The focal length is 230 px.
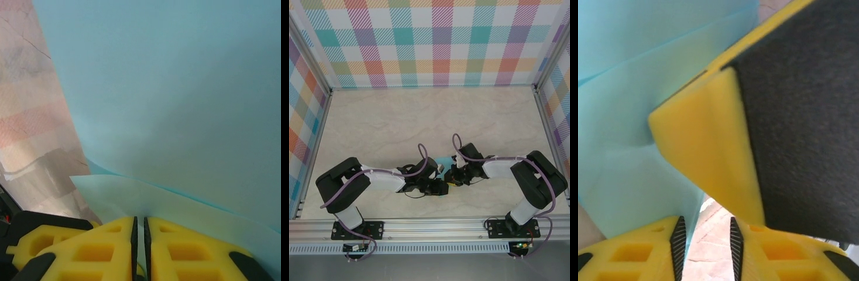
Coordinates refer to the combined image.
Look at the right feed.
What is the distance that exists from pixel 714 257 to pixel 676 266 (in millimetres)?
37

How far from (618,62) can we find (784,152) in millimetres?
51

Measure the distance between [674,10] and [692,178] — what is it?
0.053 m

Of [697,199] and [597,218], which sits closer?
[597,218]

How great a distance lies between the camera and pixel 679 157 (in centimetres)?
6.2

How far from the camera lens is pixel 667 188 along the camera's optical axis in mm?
84

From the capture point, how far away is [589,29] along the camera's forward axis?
56 mm

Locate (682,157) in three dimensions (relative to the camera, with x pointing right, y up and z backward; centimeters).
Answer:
(-1.0, -0.5, -6.0)

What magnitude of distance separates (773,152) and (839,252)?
4.4 centimetres

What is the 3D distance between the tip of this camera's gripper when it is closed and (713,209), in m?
0.014

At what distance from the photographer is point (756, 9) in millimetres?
98

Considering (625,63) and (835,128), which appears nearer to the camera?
(835,128)

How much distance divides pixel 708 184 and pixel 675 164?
14 mm

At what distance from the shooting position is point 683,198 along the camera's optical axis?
91 millimetres

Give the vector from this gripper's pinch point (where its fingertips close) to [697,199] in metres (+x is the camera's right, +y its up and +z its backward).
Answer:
(-0.004, 0.011, -0.004)

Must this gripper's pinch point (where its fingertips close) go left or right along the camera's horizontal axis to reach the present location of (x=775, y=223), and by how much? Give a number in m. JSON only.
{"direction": "right", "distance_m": 0.017}

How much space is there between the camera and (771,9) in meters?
0.105

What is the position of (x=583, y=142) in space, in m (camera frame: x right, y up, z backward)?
(-0.037, -0.001, -0.061)

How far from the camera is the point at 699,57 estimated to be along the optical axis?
82 mm

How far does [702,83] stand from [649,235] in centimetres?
5.3

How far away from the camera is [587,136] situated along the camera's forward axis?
0.061 meters

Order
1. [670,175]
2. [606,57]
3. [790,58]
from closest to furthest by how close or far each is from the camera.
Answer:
[790,58] → [606,57] → [670,175]

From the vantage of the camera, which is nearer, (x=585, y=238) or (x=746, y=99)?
(x=746, y=99)

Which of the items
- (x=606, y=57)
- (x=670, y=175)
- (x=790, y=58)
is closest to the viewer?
(x=790, y=58)

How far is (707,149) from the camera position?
5.0 centimetres

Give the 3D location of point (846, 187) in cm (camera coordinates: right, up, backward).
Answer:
(2.3, -0.8, -4.2)
